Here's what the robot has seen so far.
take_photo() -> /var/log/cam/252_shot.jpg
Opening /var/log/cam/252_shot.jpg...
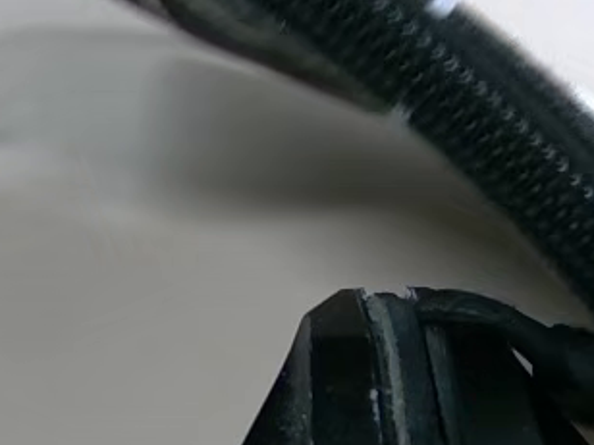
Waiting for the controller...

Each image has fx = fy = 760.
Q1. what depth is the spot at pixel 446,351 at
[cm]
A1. 7.3

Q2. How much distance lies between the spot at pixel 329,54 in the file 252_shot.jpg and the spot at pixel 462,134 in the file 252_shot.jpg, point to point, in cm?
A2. 1.7

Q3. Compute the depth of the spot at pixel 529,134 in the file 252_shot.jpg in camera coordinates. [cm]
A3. 7.9

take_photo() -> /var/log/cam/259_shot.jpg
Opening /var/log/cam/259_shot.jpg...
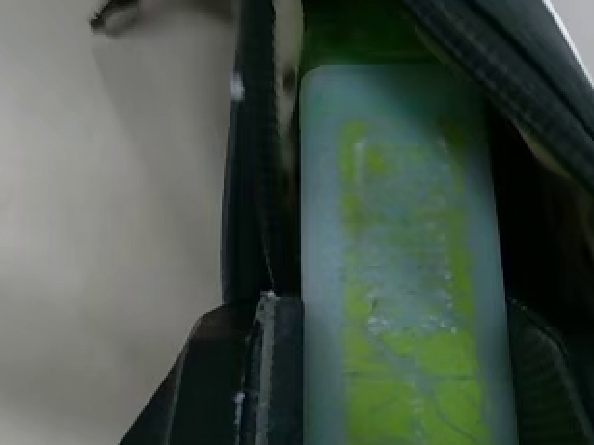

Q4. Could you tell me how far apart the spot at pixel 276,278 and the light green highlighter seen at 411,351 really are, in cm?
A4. 2.0

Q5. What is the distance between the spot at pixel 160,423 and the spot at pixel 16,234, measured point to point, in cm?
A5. 7.9

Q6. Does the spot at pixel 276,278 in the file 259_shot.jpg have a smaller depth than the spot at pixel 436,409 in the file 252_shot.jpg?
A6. no

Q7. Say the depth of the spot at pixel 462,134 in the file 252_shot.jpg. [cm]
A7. 8.1

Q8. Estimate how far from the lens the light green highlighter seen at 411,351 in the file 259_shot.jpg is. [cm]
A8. 8.0

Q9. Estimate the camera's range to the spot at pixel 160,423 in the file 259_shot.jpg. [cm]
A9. 6.9

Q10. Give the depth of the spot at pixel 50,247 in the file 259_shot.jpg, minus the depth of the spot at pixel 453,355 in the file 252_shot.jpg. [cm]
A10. 6.7

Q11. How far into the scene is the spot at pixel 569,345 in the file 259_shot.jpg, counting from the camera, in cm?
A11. 7.4

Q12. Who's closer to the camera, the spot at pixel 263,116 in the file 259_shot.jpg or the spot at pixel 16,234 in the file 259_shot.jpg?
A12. spot at pixel 263,116 in the file 259_shot.jpg

